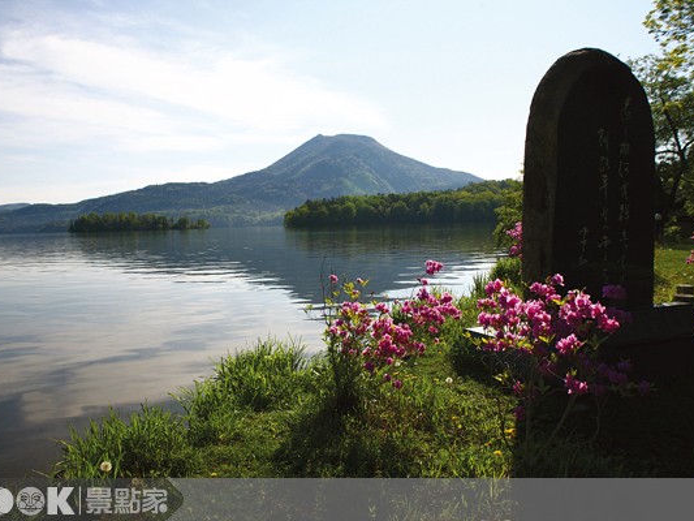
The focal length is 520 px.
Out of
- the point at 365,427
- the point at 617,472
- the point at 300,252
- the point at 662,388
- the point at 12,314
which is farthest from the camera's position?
the point at 300,252

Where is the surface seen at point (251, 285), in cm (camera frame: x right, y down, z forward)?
(-472, 126, 2567)

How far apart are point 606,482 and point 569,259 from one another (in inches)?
150

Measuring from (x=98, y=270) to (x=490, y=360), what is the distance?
3257 cm

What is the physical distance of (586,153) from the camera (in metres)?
7.97

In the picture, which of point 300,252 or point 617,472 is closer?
point 617,472

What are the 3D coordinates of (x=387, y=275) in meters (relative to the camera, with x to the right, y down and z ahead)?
(2.21, 0.83, 28.73)

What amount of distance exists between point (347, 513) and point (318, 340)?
9.09m

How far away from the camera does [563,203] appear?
7.78 metres

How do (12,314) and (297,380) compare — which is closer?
(297,380)

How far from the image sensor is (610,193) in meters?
8.26

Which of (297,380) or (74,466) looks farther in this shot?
(297,380)

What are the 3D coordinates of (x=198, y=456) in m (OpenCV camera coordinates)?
(-1.68, 2.21, 5.82)

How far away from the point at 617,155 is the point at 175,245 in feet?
221

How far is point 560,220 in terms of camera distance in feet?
25.5

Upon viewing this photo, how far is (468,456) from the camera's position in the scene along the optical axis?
5500 millimetres

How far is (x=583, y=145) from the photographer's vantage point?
7.95m

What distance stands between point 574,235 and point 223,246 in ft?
207

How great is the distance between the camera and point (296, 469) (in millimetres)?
5471

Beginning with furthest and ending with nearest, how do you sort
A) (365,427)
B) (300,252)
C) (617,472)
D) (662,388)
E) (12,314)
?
(300,252), (12,314), (662,388), (365,427), (617,472)

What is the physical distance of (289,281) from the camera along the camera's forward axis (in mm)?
26955

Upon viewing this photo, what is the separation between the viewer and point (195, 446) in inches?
247

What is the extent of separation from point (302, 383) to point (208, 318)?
30.6 ft
